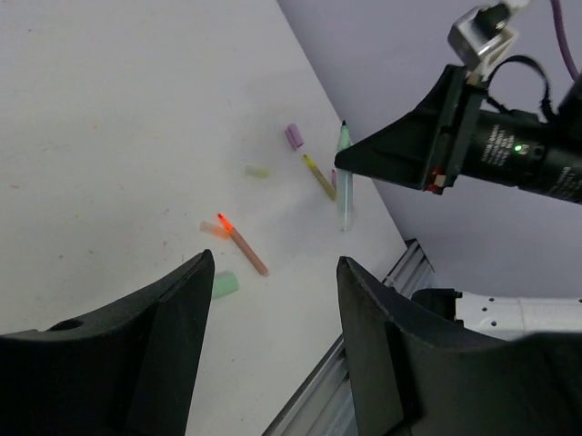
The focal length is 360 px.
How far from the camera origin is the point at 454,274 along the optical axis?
0.81 metres

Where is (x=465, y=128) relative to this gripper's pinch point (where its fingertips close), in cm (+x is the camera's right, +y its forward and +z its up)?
(14.2, 12.5, 8.9)

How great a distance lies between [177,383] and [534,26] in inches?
28.69

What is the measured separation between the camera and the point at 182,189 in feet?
1.46

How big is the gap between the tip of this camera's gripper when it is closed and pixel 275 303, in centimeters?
35.3

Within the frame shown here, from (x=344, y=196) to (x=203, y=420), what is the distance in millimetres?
275

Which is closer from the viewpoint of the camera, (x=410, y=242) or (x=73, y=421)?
(x=73, y=421)

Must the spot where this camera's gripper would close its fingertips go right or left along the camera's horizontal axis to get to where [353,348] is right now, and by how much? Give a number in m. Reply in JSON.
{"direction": "right", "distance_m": 0.026}

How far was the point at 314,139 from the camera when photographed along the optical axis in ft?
2.23

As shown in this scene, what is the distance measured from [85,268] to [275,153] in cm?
34.2

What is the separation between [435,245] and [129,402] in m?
0.82

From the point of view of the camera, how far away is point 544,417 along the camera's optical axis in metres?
0.03

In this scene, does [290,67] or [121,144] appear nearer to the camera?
[121,144]

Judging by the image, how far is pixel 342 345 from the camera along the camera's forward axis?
0.55m

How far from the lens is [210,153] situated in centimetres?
49.4

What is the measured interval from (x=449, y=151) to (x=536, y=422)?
27.8 centimetres

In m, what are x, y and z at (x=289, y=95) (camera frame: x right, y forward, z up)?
(0.000, 0.669, 0.235)

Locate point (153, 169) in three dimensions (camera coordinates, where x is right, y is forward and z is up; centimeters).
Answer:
(-16.4, 42.6, 6.1)

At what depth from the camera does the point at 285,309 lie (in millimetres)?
497

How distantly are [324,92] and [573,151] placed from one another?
0.56 metres

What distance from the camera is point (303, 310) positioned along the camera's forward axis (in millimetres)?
519

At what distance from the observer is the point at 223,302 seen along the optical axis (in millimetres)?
434

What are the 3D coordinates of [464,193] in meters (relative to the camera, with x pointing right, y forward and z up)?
(0.359, 0.728, 0.056)

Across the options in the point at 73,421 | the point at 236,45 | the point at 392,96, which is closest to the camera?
the point at 73,421

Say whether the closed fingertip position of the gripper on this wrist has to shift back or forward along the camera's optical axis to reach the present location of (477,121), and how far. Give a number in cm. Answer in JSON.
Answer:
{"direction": "forward", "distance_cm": 13.3}

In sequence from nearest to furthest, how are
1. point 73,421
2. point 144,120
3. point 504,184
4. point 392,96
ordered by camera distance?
point 73,421
point 504,184
point 144,120
point 392,96

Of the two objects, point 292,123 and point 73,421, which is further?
point 292,123
